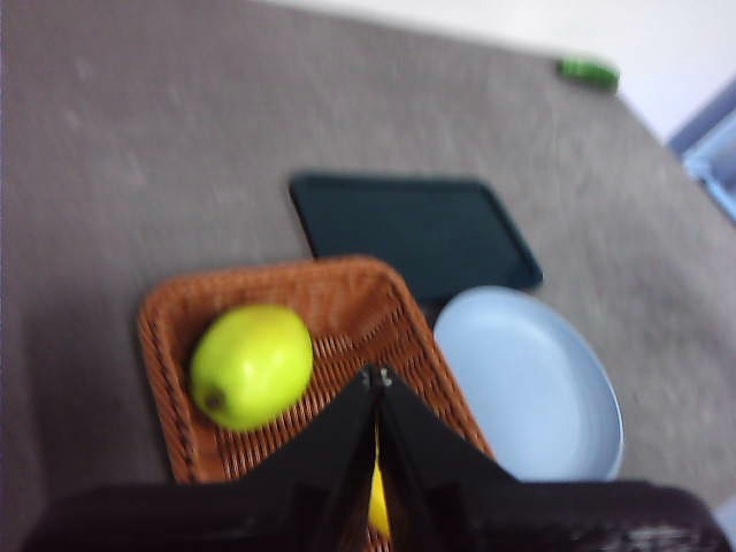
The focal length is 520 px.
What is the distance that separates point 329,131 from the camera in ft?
1.934

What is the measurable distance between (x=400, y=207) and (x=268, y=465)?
492mm

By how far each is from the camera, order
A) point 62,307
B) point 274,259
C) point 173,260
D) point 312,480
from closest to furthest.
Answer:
point 312,480 < point 62,307 < point 173,260 < point 274,259

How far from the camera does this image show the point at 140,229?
1.374ft

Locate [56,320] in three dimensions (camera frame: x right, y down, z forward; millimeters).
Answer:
(-215, 29, 353)

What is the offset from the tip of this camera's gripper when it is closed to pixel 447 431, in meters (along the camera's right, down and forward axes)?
(0.012, -0.001, -0.028)

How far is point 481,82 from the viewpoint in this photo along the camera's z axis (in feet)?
2.690

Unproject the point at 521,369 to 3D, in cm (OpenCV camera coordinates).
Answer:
(14.0, 9.0, 50.5)

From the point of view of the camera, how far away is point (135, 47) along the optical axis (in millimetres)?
535

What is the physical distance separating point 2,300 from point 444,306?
353mm

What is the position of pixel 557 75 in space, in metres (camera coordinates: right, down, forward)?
(0.333, -0.372, 0.969)

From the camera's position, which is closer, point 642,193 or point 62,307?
point 62,307

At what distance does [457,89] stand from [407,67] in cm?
8.1

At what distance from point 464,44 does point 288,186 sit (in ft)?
1.731

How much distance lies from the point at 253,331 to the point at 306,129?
32.6 cm

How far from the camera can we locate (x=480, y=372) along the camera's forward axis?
481 millimetres

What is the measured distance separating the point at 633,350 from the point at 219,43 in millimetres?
586

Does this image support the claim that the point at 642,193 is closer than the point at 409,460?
No

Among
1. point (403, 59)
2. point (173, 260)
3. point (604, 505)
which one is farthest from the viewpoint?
point (403, 59)

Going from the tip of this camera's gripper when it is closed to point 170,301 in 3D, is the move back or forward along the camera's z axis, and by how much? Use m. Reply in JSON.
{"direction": "forward", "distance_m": 0.202}

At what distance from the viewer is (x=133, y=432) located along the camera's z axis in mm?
333

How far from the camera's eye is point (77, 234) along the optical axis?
15.51 inches

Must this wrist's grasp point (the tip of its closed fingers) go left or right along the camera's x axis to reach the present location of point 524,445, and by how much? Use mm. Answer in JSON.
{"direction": "right", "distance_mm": 128}

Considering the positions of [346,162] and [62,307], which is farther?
[346,162]

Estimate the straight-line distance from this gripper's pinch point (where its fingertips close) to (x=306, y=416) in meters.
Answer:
0.271

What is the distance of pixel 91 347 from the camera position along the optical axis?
352 mm

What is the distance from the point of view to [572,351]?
0.536 m
